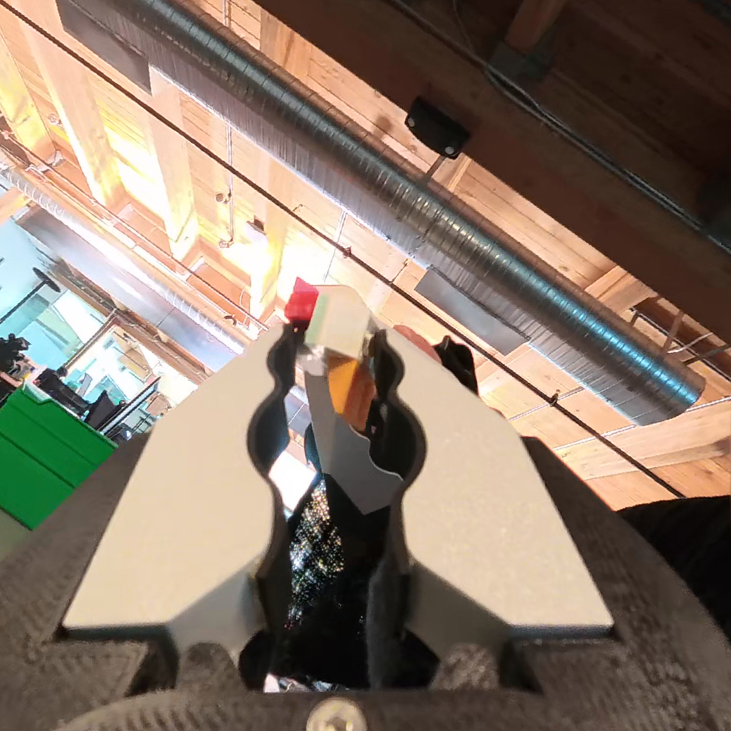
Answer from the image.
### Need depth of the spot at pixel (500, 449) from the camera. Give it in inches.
The camera is 3.6 in from the spot at pixel (500, 449).

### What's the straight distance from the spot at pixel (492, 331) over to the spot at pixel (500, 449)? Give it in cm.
~303.5 cm

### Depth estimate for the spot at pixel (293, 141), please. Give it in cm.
About 277.0 cm from the camera.

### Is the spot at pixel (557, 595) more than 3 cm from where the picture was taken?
Yes.

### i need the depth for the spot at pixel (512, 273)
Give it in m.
Its depth is about 2.701 m.

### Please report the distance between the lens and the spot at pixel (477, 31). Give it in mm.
I'd say 2586 mm.

